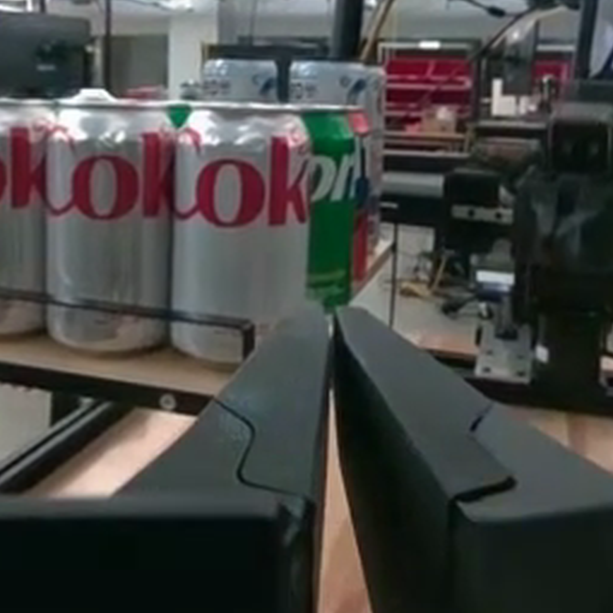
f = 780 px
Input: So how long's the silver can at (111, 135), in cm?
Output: approximately 11.9 cm
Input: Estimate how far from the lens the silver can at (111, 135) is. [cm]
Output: approximately 36.1 cm
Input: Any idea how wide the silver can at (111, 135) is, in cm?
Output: approximately 5.9 cm
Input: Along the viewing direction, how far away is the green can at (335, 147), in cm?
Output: approximately 42.6 cm
